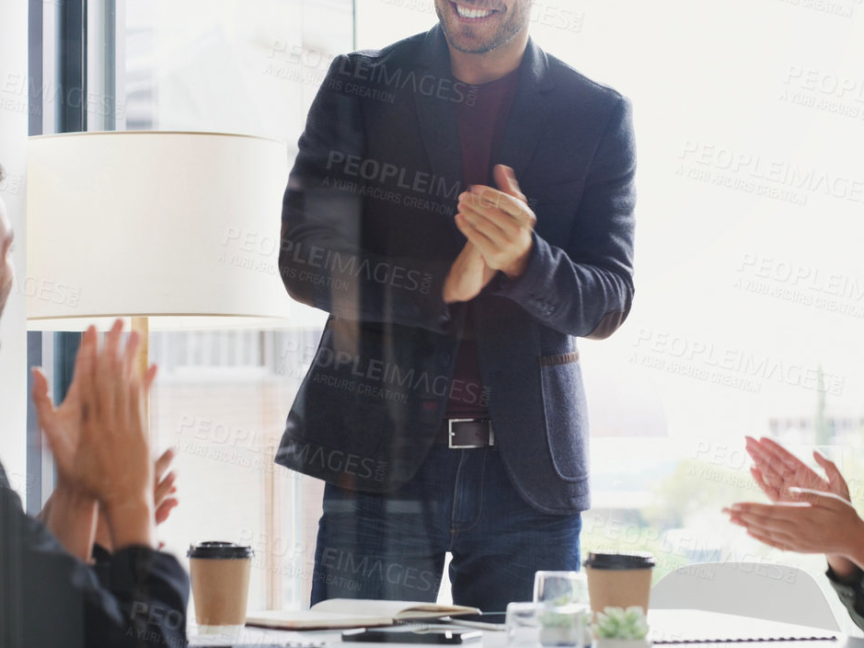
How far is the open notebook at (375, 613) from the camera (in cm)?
223.0
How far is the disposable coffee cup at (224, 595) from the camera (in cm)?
198.6
